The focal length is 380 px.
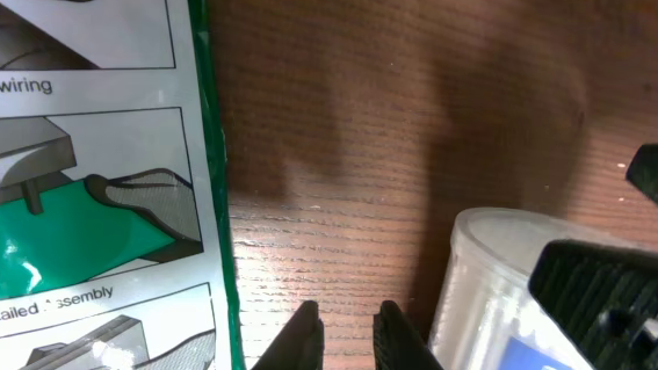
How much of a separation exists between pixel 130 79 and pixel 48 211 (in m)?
0.034

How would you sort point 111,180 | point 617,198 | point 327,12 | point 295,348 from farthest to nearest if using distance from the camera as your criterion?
point 617,198 > point 327,12 > point 111,180 > point 295,348

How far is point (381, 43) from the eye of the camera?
11.7 cm

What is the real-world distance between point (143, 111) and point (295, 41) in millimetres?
46

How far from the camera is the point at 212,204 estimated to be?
0.103 meters

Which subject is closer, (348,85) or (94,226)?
(94,226)

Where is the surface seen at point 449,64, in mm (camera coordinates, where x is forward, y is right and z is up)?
(126, 41, 41)

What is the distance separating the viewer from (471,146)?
0.138 m

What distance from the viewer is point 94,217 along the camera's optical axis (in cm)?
8.9

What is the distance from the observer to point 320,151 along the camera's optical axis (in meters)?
0.120

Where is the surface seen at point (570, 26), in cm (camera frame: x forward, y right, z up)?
(13.7, 9.1, 6.0)

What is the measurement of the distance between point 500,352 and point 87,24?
141mm

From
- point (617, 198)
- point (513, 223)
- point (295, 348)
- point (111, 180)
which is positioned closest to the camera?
point (295, 348)

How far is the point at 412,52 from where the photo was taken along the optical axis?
0.121 metres

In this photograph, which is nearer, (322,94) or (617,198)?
(322,94)

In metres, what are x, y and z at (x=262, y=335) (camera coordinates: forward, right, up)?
(0.132, -0.023, -0.053)

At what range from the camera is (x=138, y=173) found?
92 millimetres

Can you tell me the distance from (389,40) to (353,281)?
0.084 m

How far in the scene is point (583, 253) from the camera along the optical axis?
7.5cm

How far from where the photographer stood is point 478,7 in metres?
0.124

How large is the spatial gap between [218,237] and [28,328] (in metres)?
0.046

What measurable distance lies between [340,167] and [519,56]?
78mm
